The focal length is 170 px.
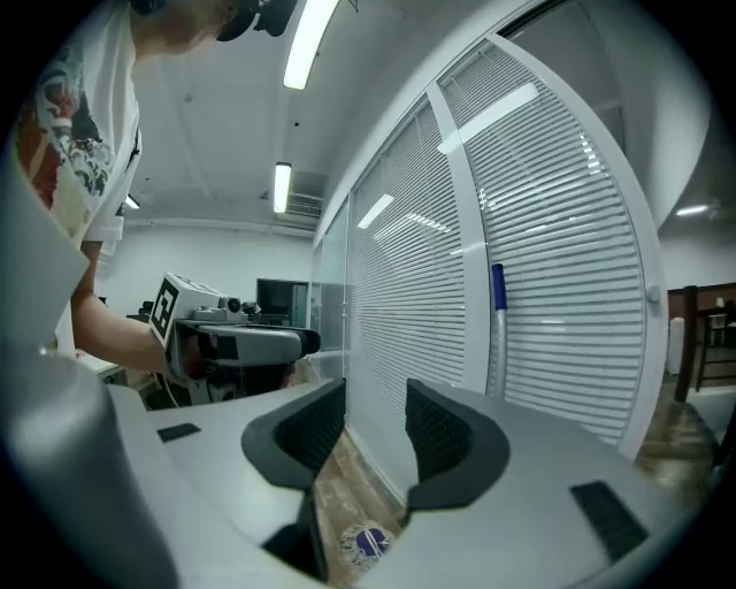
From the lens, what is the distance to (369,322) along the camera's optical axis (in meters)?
1.148

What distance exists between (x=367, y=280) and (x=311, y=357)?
116.58 inches

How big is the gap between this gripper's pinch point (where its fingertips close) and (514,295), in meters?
0.496

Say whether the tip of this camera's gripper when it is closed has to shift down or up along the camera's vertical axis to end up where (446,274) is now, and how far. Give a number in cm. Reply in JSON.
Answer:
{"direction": "up", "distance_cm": 13.9}

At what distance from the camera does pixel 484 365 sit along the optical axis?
1.466 ft

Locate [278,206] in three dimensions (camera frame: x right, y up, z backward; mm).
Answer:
(-1588, 1551, -2535)

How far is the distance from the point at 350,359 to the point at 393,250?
1.004 meters

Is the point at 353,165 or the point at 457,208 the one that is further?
the point at 353,165

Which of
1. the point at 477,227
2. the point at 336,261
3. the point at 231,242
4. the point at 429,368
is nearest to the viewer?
the point at 477,227

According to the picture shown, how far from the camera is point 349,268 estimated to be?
1.572 meters

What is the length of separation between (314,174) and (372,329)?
3322 millimetres

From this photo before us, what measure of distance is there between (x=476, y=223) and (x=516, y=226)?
0.131m

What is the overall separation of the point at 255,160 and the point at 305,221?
63.23 inches

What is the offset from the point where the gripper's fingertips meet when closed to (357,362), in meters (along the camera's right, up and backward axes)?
(-0.113, -0.462, -1.206)

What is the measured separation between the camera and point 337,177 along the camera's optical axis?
225.6 cm

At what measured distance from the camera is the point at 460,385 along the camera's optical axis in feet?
1.696

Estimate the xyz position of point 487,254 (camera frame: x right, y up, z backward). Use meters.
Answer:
(0.350, 0.131, -0.464)

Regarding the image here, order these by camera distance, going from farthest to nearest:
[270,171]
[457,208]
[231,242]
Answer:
[231,242] → [270,171] → [457,208]

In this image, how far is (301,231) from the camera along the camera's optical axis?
363.8cm

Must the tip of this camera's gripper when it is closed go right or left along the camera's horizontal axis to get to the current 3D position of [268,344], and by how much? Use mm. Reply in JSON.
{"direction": "left", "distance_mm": 64}

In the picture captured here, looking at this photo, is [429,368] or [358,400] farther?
[358,400]

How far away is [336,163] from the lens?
2.402 meters

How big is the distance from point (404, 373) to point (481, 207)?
0.766m

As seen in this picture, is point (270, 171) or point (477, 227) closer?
point (477, 227)

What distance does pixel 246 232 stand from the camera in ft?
10.799

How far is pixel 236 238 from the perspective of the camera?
318.2 cm

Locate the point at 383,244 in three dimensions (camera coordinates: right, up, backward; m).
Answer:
(0.069, 0.328, -1.036)
